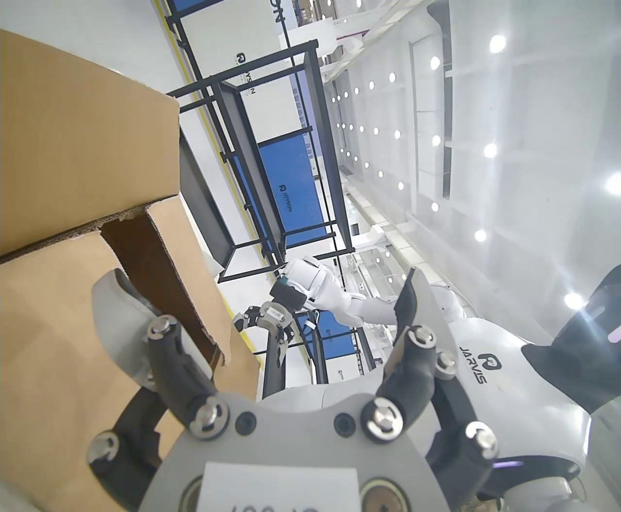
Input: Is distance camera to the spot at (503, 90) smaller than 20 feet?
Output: yes
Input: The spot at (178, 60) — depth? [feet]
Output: Approximately 6.9 feet.
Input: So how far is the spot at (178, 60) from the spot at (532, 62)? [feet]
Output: My estimate is 16.2 feet.
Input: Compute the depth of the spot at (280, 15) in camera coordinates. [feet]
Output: 7.0 feet.
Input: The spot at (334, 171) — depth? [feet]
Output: That's 3.1 feet.
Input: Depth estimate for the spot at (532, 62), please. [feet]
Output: 10.0 feet from the camera.
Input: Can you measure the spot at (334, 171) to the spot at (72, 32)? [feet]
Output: Roughly 5.0 feet in a straight line.
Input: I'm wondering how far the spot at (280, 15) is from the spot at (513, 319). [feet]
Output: I get 19.6 feet.
